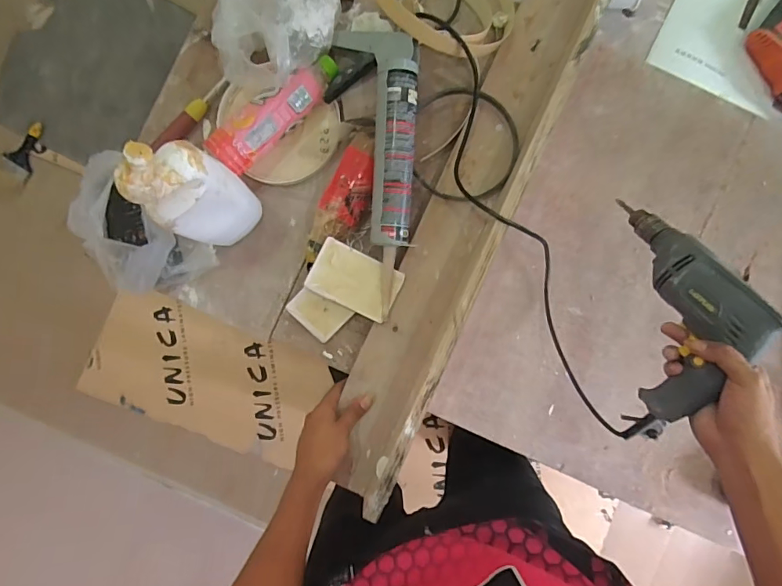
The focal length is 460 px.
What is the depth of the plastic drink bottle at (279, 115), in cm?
62.8
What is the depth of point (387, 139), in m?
0.592
